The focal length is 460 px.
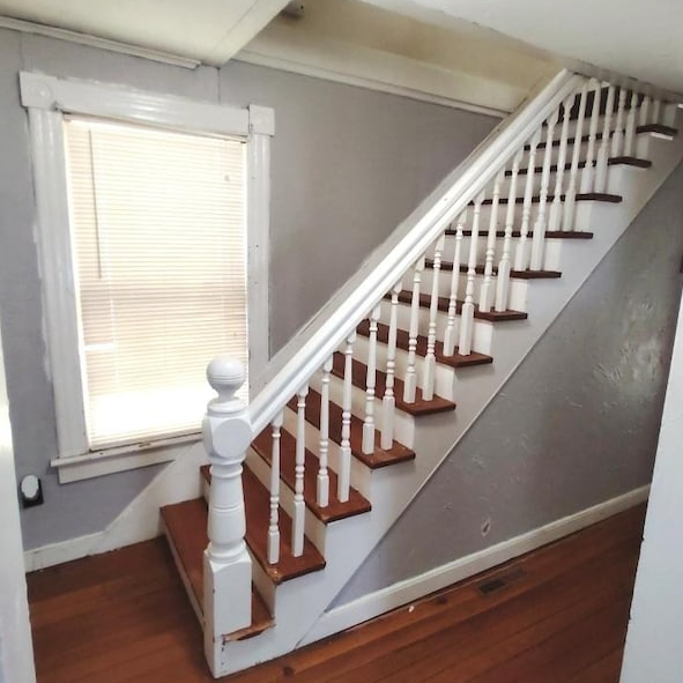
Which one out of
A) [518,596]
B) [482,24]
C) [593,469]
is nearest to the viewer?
[482,24]

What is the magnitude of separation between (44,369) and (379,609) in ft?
5.41

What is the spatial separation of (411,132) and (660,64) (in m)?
1.14

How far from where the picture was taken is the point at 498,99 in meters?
2.71

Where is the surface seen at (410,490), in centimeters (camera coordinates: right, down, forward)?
(26, 56, 174)

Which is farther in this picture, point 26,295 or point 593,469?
point 593,469

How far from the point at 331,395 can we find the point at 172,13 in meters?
1.60

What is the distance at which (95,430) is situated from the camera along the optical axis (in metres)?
2.05

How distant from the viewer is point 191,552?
74.6 inches

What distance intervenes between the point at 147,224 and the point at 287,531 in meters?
1.40

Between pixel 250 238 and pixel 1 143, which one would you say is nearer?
pixel 1 143

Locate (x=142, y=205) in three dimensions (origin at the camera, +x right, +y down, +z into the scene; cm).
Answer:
(-85, -58, 198)

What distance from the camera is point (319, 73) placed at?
2210mm

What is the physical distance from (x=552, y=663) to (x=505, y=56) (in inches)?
122

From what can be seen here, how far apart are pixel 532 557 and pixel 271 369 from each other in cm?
155

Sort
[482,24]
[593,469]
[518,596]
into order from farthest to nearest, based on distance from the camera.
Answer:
[593,469]
[518,596]
[482,24]

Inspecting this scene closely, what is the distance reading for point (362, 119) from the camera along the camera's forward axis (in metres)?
2.36

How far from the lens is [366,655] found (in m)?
1.62

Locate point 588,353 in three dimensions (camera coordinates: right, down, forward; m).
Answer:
(1.16, 0.05, 2.13)

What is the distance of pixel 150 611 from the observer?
1.79 meters

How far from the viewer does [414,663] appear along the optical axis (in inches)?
62.4

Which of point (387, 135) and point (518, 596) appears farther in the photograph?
point (387, 135)

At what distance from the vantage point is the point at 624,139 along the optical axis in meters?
2.12
